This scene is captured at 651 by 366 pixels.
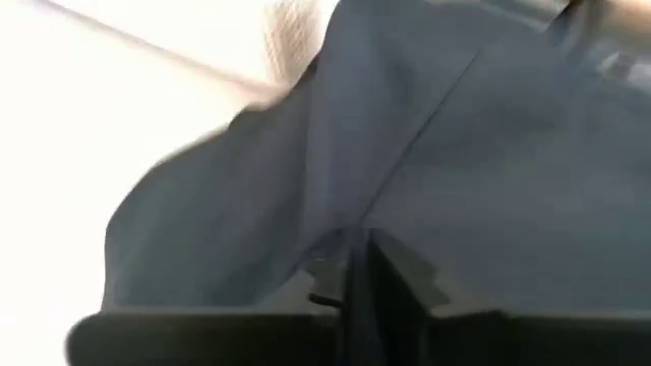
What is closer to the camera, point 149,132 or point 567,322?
point 567,322

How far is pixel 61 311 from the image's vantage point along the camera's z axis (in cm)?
17.5

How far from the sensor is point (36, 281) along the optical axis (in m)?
0.18

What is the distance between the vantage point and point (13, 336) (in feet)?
0.56

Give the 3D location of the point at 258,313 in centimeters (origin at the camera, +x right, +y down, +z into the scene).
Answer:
(-0.7, 1.4, 3.4)

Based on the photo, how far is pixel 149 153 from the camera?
0.22 metres

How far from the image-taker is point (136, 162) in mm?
218

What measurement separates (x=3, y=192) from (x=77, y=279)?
8.4 cm

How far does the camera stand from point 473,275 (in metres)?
0.13

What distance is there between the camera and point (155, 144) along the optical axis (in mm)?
223

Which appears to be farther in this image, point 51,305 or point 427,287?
point 51,305

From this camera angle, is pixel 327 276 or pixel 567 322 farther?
pixel 327 276

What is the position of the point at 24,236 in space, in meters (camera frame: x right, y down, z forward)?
(-0.180, 0.031, 0.194)

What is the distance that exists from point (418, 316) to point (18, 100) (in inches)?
12.29

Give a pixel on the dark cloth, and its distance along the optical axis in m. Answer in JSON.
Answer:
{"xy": [346, 220], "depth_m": 0.133}

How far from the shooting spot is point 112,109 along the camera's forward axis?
0.775 ft

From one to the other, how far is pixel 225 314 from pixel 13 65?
33.5cm

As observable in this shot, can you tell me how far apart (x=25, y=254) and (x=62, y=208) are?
3.1 centimetres
